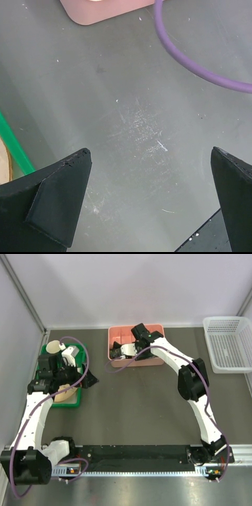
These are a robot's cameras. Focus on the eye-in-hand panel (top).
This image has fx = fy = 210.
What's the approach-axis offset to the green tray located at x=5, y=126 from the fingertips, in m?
about 0.060 meters
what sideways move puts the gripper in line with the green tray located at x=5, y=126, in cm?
15.8 centimeters to the left
